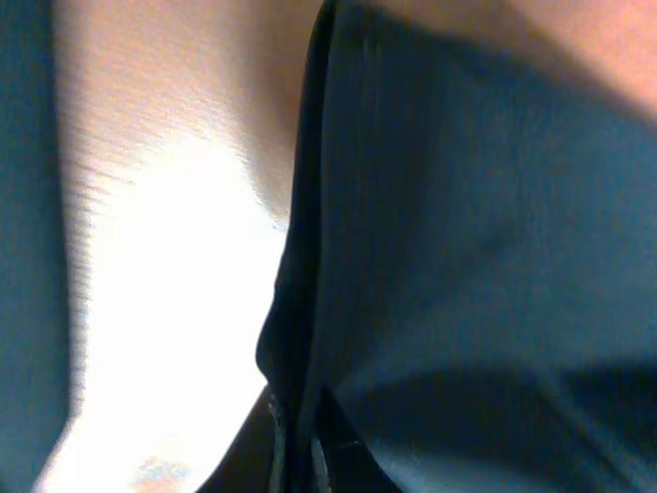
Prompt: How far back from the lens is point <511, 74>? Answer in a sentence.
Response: Point <511, 74> sits about 13.9 centimeters away.

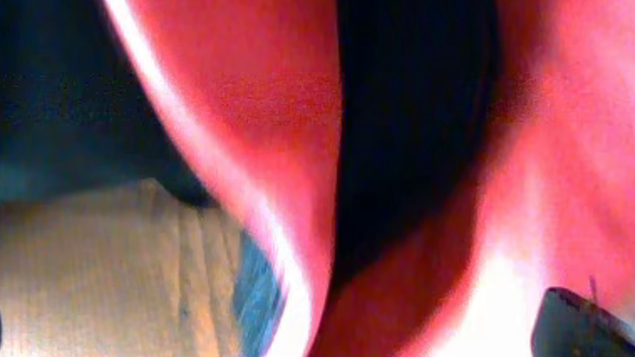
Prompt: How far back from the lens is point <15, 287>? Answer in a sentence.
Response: Point <15, 287> sits about 31.2 centimeters away.

